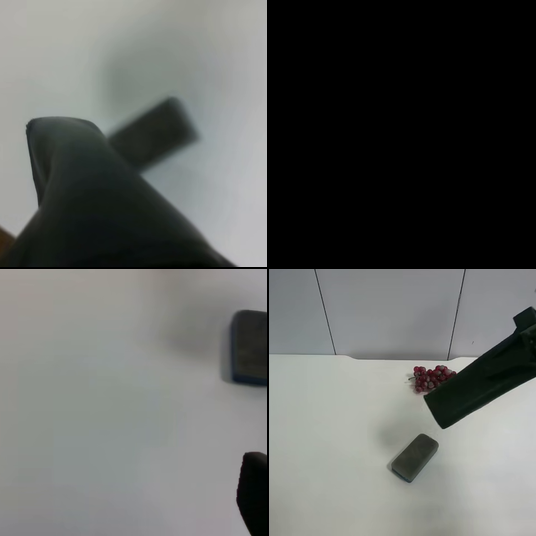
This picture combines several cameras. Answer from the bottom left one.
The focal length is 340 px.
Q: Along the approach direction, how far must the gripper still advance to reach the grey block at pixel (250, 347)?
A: 32.9 centimeters.
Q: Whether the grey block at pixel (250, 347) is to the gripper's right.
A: Yes.
